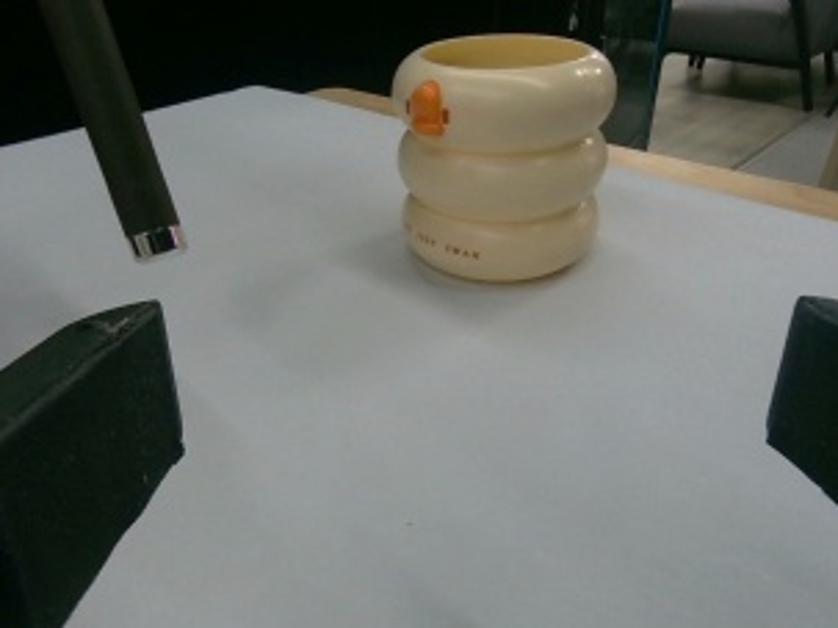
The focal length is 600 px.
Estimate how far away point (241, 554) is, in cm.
17.9
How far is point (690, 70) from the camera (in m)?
3.601
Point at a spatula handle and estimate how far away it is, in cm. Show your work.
Pixel: (109, 125)
Edge pixels: (88, 132), (140, 113)
Size in pixels = √((140 - 88)² + (132 - 113)²) = 55 px
True size ≈ 1.7 cm
Distance from the camera = focal length × true size / size in pixels = 600 × 1.7 / 55 = 18.5 cm
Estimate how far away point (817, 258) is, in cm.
30.8
